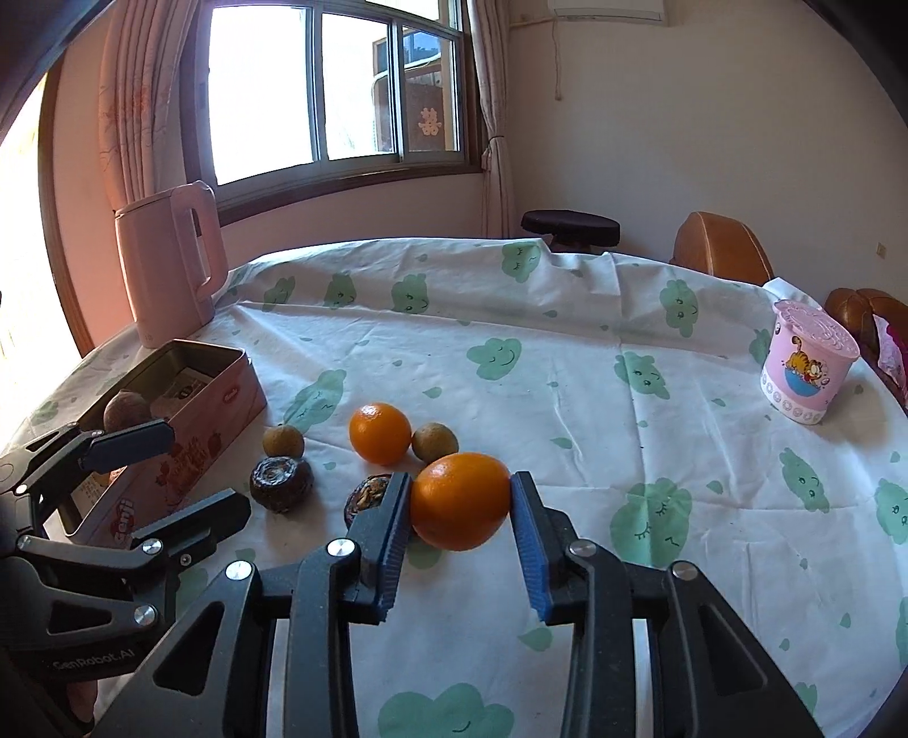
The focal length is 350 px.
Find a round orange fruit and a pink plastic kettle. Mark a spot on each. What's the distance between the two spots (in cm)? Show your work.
Round orange fruit: pixel (460, 500), depth ≈ 10.7 cm
Pink plastic kettle: pixel (171, 261), depth ≈ 32.3 cm
Difference in the image plane ≈ 43.6 cm
Depth difference = 32.3 − 10.7 = 21.6 cm
Straight-line distance = √(difference in the image plane² + depth difference²) = √(43.6² + 21.6²) = 48.7 cm
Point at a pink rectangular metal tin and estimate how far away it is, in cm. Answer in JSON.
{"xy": [222, 392], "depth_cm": 20.5}
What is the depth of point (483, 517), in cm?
10.8
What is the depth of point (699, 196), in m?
1.547
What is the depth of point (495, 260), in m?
0.355
